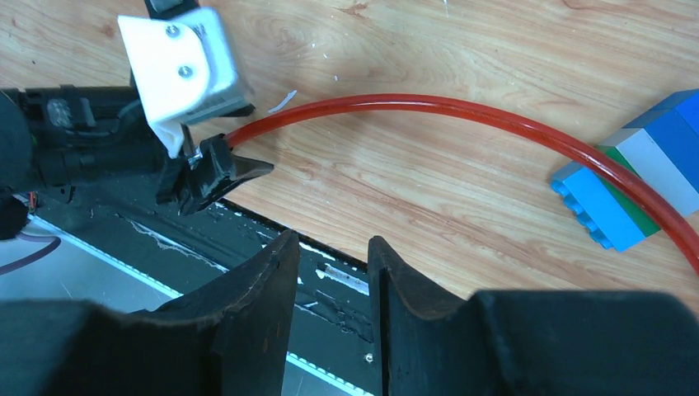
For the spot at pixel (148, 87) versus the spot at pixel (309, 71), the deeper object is the spot at pixel (309, 71).
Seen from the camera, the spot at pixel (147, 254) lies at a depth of 39.4 cm.
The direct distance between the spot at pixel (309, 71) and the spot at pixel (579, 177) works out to 22.7 cm.
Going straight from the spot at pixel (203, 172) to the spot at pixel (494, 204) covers 22.5 cm.
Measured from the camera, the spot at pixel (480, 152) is 28.6 cm away.
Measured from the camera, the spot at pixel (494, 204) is 29.0 cm away.
